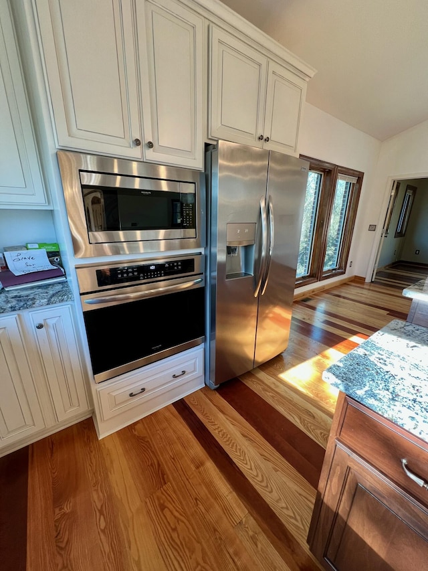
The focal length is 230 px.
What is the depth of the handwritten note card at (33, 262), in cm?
143.2
